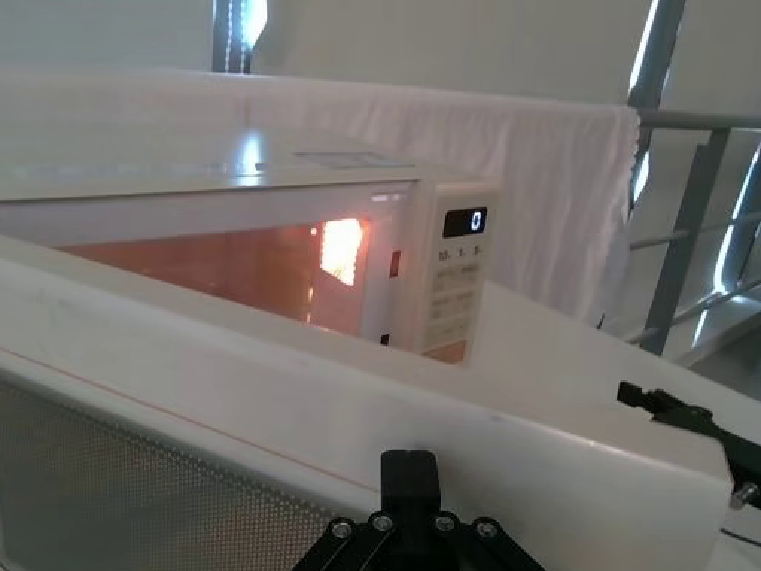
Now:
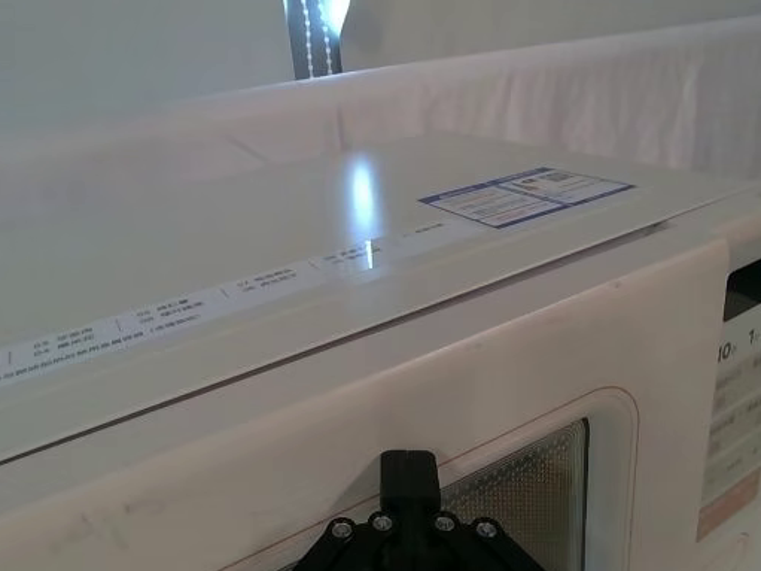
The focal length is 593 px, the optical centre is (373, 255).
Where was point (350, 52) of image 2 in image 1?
[259, 61]
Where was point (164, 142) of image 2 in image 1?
[118, 94]
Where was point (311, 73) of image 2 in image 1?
[227, 70]
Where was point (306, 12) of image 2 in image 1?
[230, 24]
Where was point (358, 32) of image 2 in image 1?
[271, 47]
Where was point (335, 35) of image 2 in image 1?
[250, 46]
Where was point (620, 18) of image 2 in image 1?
[472, 83]
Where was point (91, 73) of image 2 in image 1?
[47, 32]
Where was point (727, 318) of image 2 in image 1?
[445, 236]
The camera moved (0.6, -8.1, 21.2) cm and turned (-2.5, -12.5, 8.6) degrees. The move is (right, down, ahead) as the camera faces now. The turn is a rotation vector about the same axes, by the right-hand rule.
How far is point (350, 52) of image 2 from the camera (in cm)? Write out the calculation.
Match in image 1: (259, 61)
Lens distortion: small
Corrected for the turn = (259, 61) rotated by (2.5, 12.5, -8.6) degrees = (359, 46)
Parallax in x = 359 - 350 = 9 px, too small to triangulate
Depth by eye ~ 78.7 cm
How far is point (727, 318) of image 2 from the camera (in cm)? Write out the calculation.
Match in image 1: (445, 236)
Lens distortion: small
Corrected for the turn = (445, 236) rotated by (2.5, 12.5, -8.6) degrees = (576, 187)
Parallax in x = 576 - 727 = -151 px
Pixels from centre = 576 - 373 = 203 px
Depth = (focal length * move right - pixels from centre * move ahead) / parallax = (593 * 0.6 - 203 * 21.2) / (-151) = (355.8 - 4303.6) / (-151) = -3947.8 / (-151) = 26.1 cm
